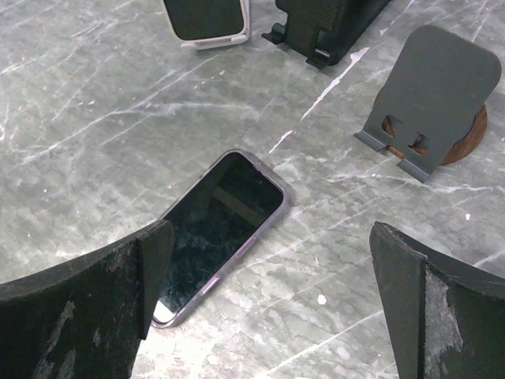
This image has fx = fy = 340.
> Which side of centre, right or left, is the only one the small wedge stand near x=427, y=116 is absent from?
left
> Going from the bottom of the image toward the top, which do you get to later: the dark phone near x=204, y=19 or the lavender-cased phone near x=267, y=173?
the dark phone
